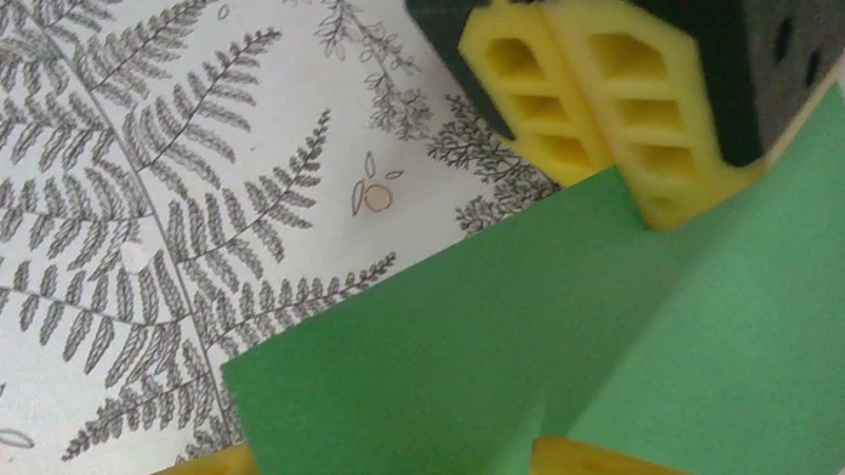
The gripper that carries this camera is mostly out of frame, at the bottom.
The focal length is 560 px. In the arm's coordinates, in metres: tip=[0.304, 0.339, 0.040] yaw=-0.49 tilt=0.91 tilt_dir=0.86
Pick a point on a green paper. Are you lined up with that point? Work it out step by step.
Green paper: at (688, 348)
Going straight down, the gripper lands at: (405, 467)
Gap right in the picture: about 0.059 m
Gap up in the picture: about 0.023 m
Picture right, in the arm's axes = (cos(yaw), sin(yaw)) = (cos(-0.49), sin(-0.49)) = (0.882, -0.471)
Picture up, in the arm's axes = (-sin(yaw), cos(yaw)) = (0.471, 0.882)
Move = gap right * picture right + gap up * picture up = 0.059 * (0.882, -0.471) + 0.023 * (0.471, 0.882) = (0.063, -0.008) m
New position = tip + move = (0.304, 0.339) + (0.063, -0.008) = (0.367, 0.331) m
Length of the move = sqrt(0.063^2 + (-0.008)^2) = 0.064 m
Lined up (within 0.02 m)? 0.064 >= 0.02, so no
